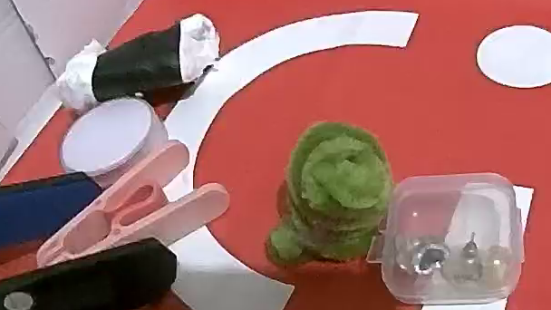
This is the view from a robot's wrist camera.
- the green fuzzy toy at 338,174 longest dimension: 3.5 cm.
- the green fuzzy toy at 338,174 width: 2.5 cm.
